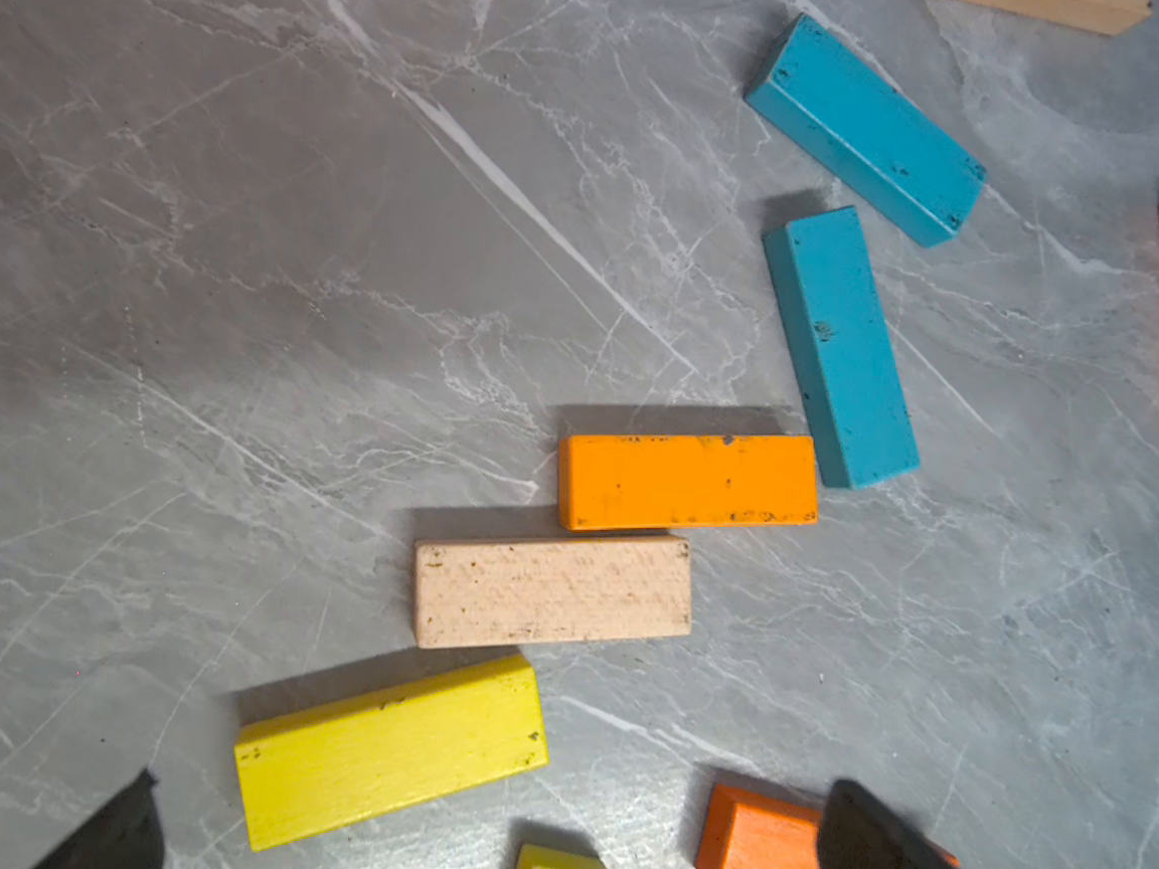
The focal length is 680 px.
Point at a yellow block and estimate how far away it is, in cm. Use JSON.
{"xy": [366, 756], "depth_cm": 19.5}
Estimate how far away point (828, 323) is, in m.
0.232
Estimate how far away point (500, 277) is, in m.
0.224
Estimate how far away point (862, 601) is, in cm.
24.5
